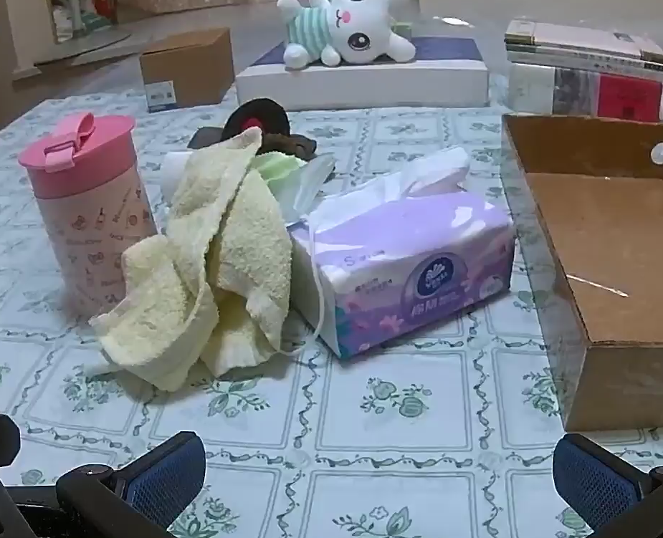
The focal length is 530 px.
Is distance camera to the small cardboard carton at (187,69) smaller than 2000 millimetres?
Yep.

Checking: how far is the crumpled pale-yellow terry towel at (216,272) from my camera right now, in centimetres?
31.5 centimetres.

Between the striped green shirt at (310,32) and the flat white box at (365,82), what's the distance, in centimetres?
10.8 centimetres.

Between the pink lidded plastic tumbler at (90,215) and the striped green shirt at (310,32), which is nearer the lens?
The pink lidded plastic tumbler.

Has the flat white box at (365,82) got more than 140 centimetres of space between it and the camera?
Nope.

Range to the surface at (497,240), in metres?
0.328 metres.

